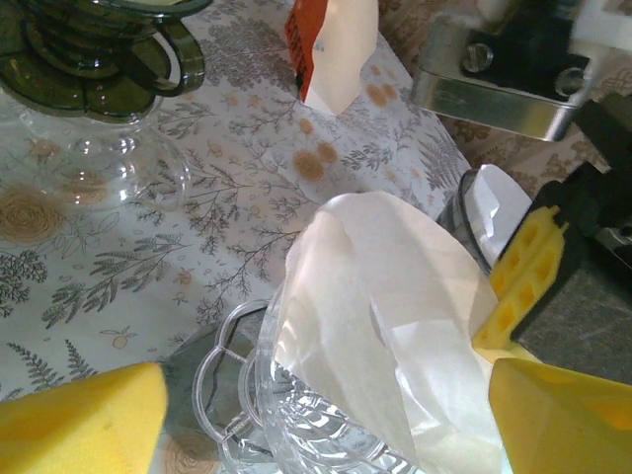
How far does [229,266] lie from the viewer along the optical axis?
0.325 metres

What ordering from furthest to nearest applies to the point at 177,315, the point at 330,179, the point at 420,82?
1. the point at 330,179
2. the point at 177,315
3. the point at 420,82

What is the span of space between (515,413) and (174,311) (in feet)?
0.826

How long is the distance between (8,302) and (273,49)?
383 millimetres

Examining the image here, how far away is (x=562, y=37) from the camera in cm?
7.9

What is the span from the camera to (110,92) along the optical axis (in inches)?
8.13

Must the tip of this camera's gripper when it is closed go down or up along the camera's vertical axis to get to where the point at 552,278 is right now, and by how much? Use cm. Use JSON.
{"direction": "up", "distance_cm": 2.2}

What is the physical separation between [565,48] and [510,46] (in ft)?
0.035

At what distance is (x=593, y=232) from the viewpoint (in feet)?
0.354

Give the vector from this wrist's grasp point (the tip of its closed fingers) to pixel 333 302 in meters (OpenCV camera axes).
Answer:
(0.003, -0.011, 0.044)

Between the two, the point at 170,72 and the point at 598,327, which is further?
the point at 170,72

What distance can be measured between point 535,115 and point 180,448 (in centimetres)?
27.4

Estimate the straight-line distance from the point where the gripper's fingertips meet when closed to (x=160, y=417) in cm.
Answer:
4.1

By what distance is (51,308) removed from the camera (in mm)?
240

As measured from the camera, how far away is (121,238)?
28.1cm

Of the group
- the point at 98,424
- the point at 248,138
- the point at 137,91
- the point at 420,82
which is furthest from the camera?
the point at 248,138

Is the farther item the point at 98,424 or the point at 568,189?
the point at 568,189

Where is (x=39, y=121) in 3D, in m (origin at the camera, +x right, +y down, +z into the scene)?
(-0.205, -0.085, 0.279)

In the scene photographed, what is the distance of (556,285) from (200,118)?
0.338 meters

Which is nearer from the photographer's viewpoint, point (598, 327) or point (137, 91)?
point (598, 327)

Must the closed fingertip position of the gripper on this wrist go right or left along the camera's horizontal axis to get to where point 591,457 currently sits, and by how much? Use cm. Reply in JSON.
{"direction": "right", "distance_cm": 4.1}

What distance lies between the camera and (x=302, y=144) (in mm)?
435

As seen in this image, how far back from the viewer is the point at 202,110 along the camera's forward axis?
371 mm

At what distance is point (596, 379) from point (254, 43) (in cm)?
47.5

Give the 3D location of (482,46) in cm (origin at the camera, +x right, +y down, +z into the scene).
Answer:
(3.6, -4.2, 8.4)

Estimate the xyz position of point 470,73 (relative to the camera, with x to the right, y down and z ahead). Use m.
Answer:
(0.035, -0.038, 0.088)

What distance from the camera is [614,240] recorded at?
0.351 ft
